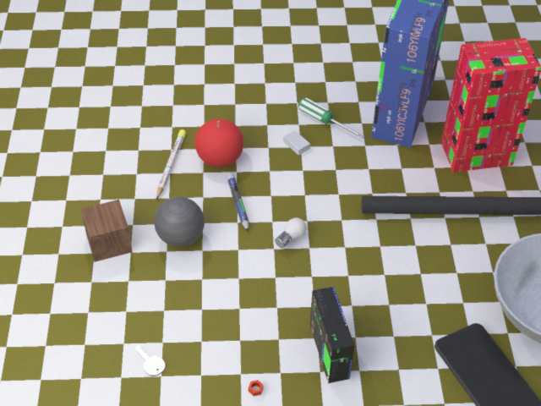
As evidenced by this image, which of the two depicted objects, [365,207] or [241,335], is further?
[365,207]

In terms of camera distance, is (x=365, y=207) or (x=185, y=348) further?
(x=365, y=207)

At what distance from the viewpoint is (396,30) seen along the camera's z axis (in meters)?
1.238

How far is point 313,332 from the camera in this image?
1.156 m

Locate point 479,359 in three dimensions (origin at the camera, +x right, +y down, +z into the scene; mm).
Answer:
(254, 189, 1133)

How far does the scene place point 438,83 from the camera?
1478mm

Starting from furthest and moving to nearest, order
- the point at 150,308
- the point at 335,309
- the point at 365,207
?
1. the point at 365,207
2. the point at 150,308
3. the point at 335,309

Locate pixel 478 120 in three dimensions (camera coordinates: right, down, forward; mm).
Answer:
(285, -113, 1276)

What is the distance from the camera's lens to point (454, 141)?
1.327 meters

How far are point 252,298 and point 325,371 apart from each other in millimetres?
145

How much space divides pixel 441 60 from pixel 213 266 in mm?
552

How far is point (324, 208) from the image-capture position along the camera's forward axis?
130.1cm

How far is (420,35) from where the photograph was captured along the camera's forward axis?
4.041 ft

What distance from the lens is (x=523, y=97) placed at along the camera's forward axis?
1.258m

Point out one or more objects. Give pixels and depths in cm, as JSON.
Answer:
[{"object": "ball", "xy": [179, 222], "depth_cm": 120.5}]

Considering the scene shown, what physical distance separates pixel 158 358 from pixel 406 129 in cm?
49.9

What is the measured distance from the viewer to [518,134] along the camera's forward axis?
1312 mm

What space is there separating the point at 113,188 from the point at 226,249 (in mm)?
196
